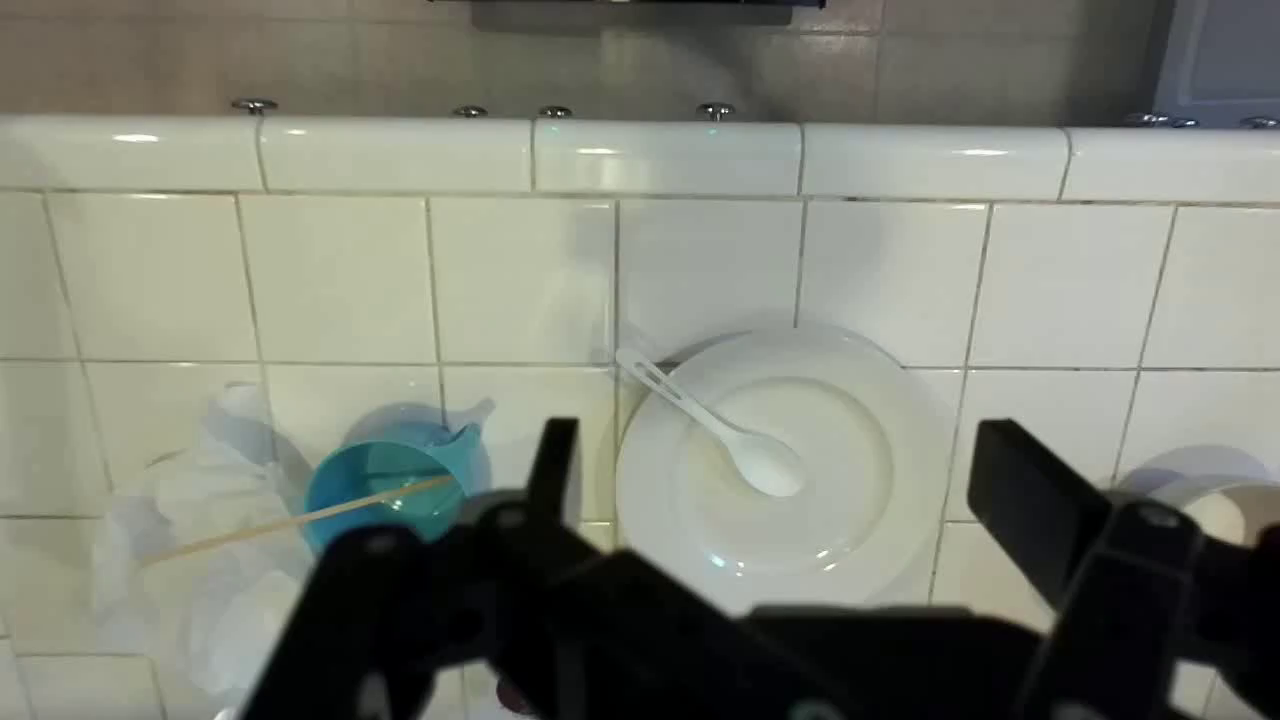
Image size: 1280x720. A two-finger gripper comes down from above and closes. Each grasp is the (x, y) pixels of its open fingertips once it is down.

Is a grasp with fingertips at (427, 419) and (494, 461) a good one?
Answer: Yes

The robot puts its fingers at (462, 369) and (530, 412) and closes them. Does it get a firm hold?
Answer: No

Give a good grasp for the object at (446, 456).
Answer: [[430, 407], [495, 481]]

